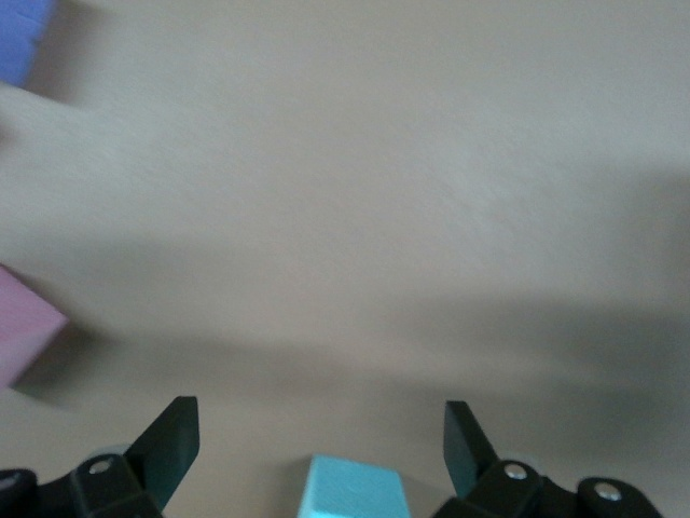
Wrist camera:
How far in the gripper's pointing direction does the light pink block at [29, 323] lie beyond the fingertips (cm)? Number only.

7.6

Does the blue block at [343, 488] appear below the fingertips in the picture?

yes

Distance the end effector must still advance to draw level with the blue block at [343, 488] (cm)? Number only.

7.1

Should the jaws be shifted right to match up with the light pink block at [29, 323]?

no

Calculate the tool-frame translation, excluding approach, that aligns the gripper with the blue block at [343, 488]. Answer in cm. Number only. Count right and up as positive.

[0.7, -7.4]

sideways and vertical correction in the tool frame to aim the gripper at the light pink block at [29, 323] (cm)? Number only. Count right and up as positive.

[-17.3, 2.1]

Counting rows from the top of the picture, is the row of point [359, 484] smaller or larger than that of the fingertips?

larger

